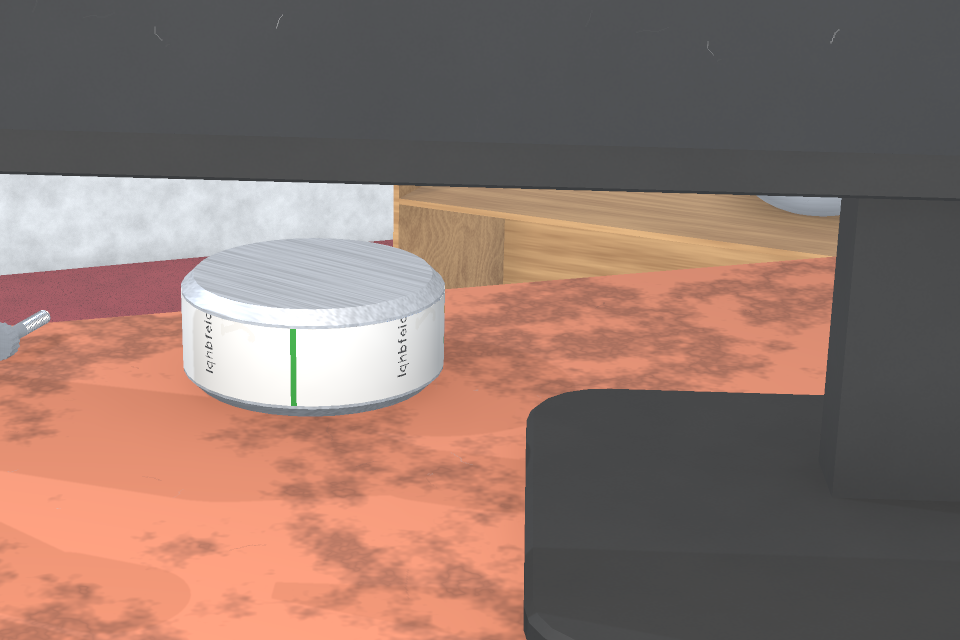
The spot at (505, 200) and the can located at (313, 326) differ in depth, and the closer of them is the can located at (313, 326).
Of the bolt located at (19, 332) and the spot at (461, 174), the camera is closer to the spot at (461, 174).
Measured from the camera, the spot at (797, 21) is 44.7 centimeters away.
In this image, the depth of the spot at (875, 542) is roughly 47.2 centimeters.
The estimated depth of the spot at (666, 179) from the camera is 46.2 centimeters.
The camera depth at the spot at (719, 542) is 47.0 centimeters.
The camera is separated from the spot at (853, 476) by 49.6 centimeters.
